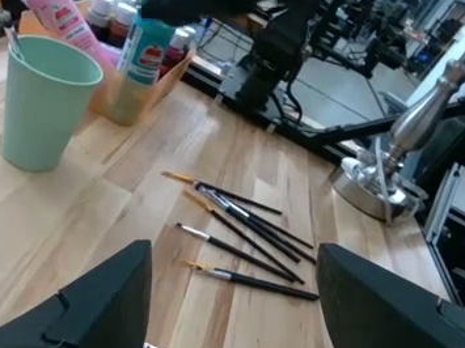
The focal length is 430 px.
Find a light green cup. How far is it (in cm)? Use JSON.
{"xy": [53, 80], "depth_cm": 34.0}
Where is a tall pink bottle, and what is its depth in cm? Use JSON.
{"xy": [50, 1], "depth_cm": 50.7}
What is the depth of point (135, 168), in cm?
49.5
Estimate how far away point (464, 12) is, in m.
3.796
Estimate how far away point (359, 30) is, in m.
2.228
